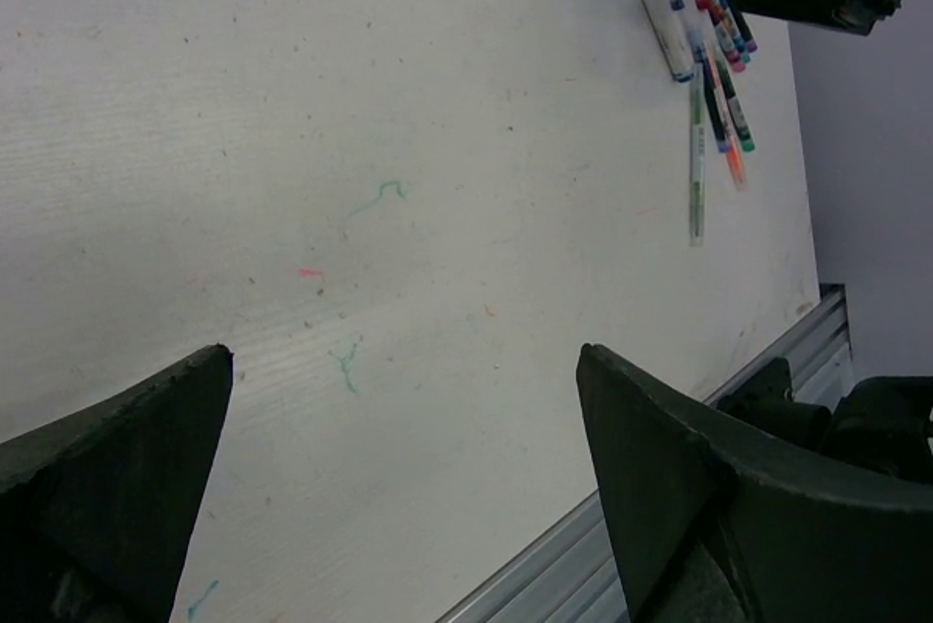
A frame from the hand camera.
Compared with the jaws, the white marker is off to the right.
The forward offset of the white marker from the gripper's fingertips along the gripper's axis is 14.6 inches.
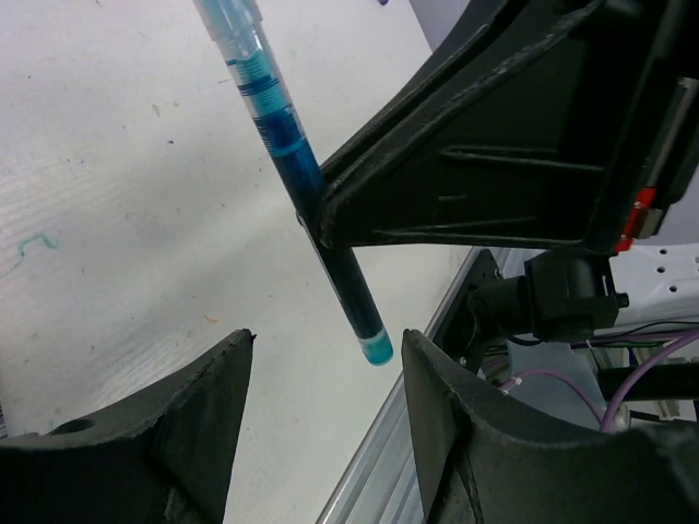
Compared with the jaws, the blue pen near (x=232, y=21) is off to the left.
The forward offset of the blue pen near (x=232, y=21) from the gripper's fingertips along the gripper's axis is 0.2 inches.
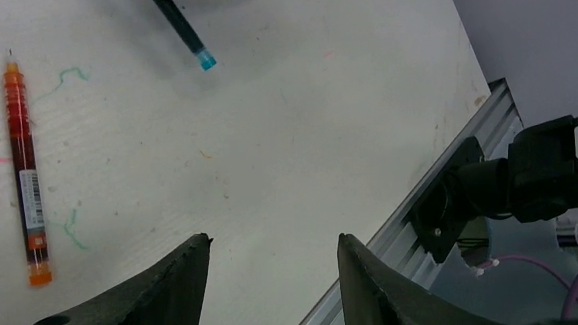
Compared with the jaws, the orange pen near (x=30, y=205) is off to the left.
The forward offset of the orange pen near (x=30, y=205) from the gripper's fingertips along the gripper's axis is 1.5 inches.
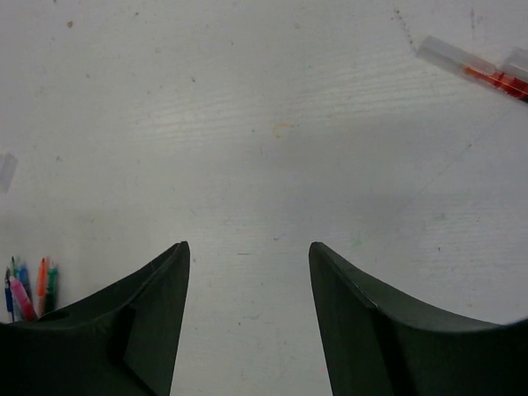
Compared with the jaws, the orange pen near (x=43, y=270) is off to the left.
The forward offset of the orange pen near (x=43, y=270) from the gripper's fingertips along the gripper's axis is 3.5 inches.
